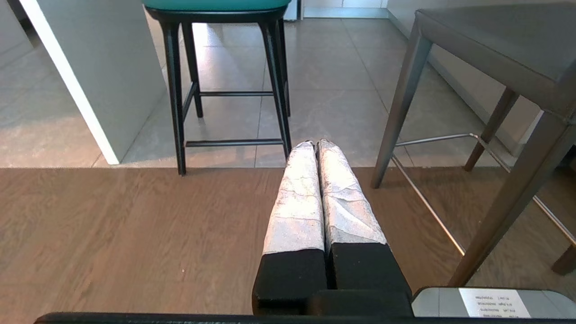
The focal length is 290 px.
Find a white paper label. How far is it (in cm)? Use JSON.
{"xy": [488, 303], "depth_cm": 51.0}
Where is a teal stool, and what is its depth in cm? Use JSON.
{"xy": [271, 14], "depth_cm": 74.3}
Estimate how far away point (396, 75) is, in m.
1.68
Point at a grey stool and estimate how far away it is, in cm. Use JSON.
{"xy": [513, 41], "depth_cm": 51.3}
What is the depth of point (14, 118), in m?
1.34
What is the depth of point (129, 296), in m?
0.76
